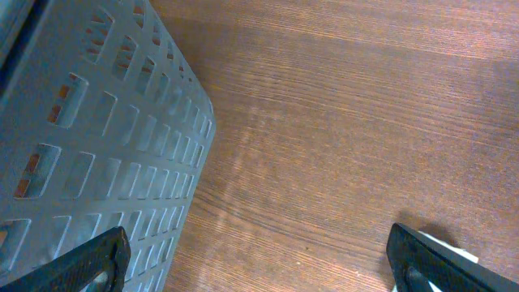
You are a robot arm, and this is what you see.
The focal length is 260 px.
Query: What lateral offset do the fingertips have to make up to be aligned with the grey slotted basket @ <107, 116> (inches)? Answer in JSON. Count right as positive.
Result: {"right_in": -3.6}
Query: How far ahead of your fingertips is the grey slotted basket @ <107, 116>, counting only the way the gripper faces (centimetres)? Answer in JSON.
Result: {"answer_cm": 7.8}
